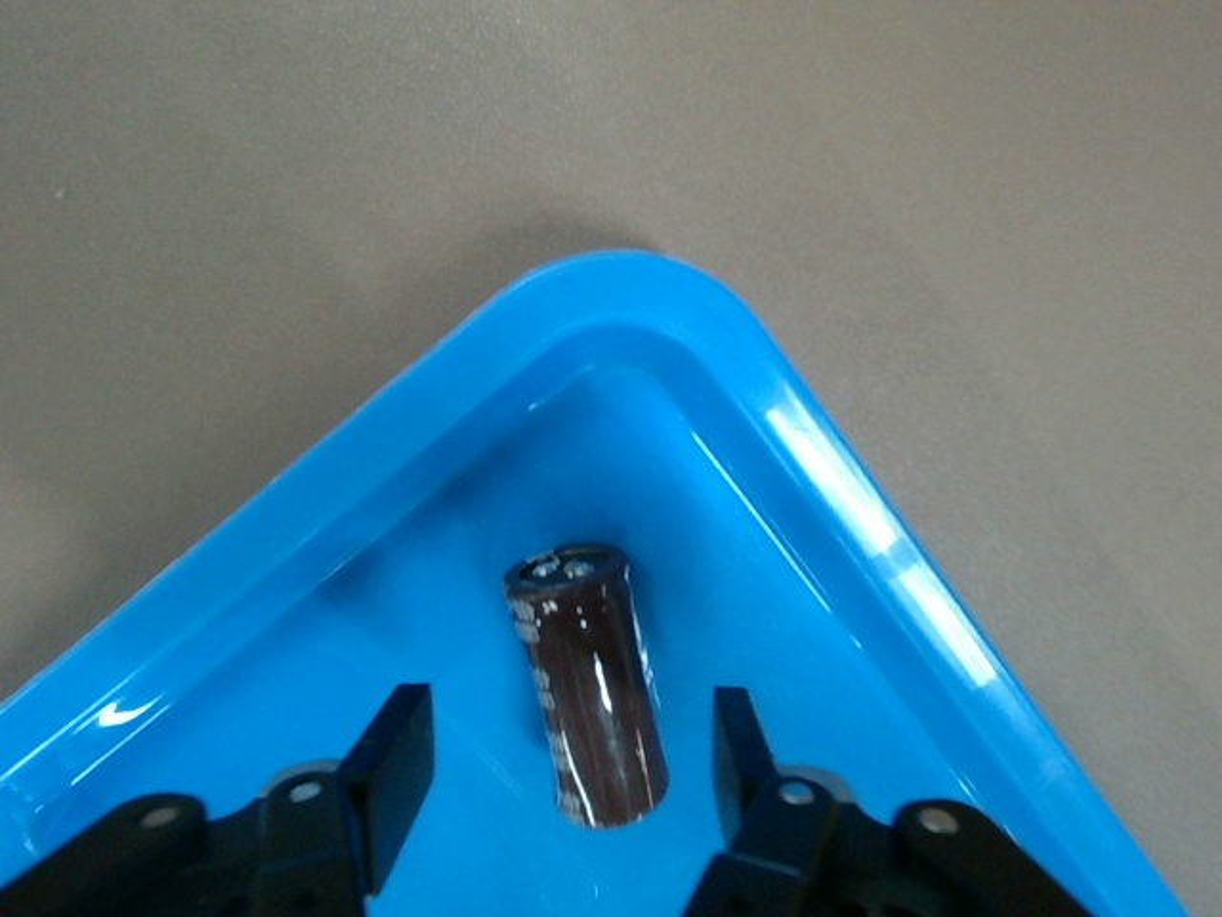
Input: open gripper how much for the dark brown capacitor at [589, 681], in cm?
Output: 2.4 centimetres
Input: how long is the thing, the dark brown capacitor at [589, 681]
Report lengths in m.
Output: 0.065 metres
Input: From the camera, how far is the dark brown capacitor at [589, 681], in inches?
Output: 6.4 inches
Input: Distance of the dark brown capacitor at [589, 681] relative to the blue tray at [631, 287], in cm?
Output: 8.4 centimetres
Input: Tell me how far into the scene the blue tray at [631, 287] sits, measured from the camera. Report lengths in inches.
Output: 5.6 inches
